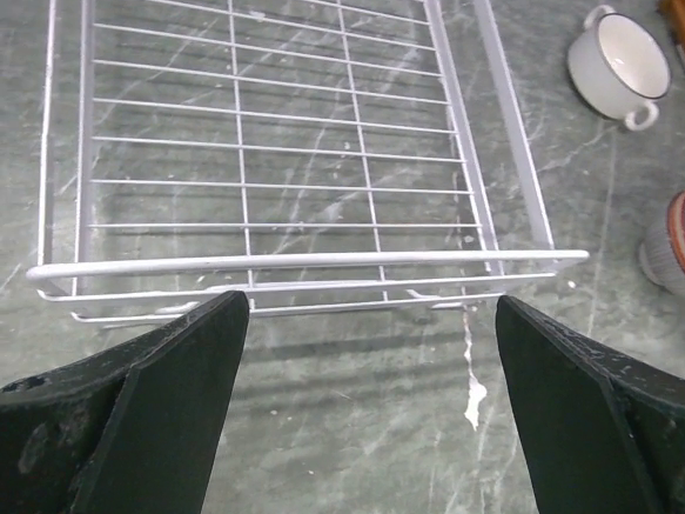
(1) Tell me whether the dish rack at (277,149) sits left of the fingers.
(a) Yes (b) No
Solution: a
(2) How far must I push the gripper forward so the fingertips line up with the dish rack at (277,149)?
(a) 0.200 meters (b) 0.093 meters
Solution: a
